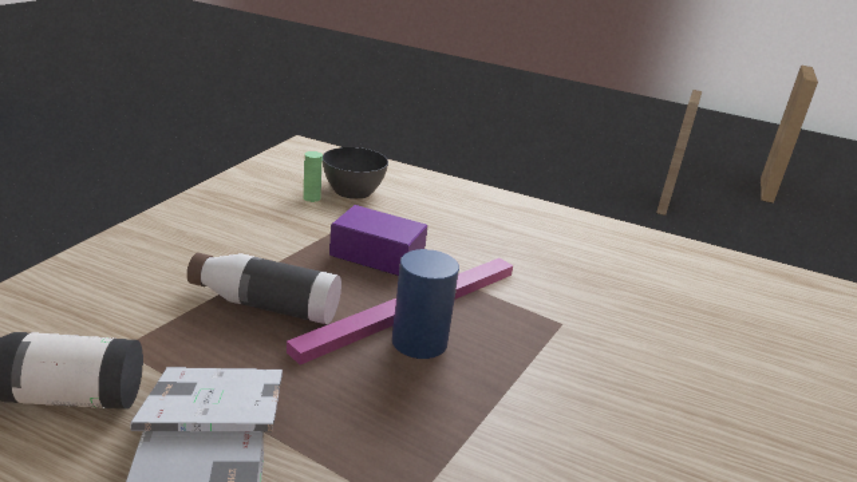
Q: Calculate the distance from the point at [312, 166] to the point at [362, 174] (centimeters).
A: 6.0 cm
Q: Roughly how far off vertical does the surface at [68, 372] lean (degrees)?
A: 35 deg
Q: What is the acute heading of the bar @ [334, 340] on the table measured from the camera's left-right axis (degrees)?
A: 43 deg
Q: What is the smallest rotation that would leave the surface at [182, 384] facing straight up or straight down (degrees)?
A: 20 deg
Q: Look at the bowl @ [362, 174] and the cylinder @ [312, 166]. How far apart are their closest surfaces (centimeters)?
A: 0.7 cm
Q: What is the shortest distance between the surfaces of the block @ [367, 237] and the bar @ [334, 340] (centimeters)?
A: 3.7 cm
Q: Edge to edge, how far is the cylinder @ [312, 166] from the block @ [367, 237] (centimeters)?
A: 9.5 cm
